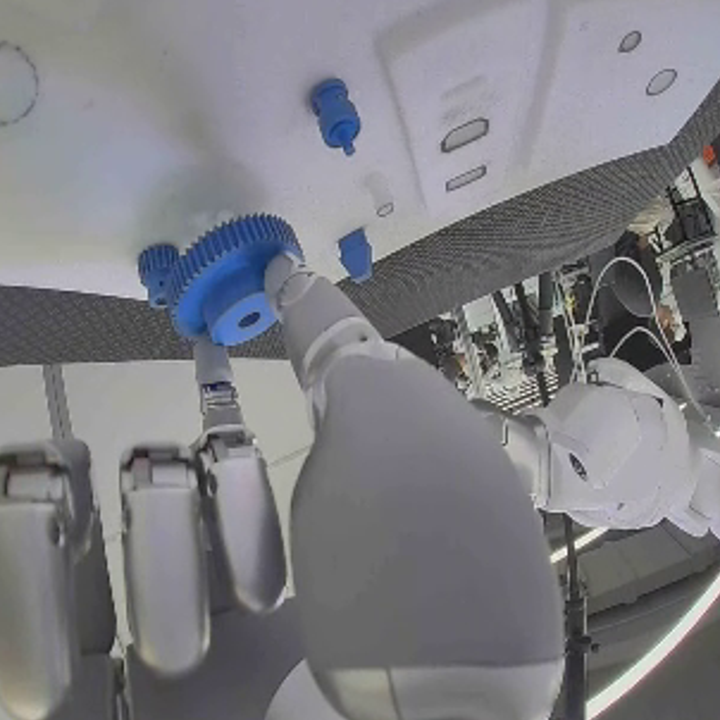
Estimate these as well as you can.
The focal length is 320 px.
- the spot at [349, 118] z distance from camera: 10.0 cm.
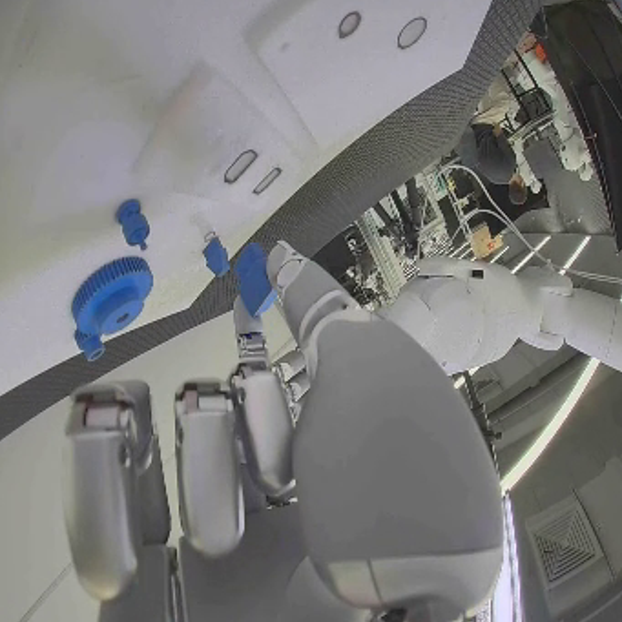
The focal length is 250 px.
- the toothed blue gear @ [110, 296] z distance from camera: 13.1 cm.
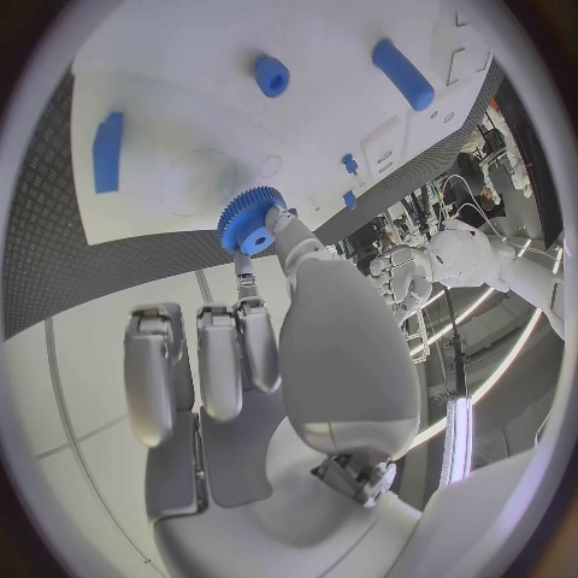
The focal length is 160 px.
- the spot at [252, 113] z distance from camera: 7.8 cm.
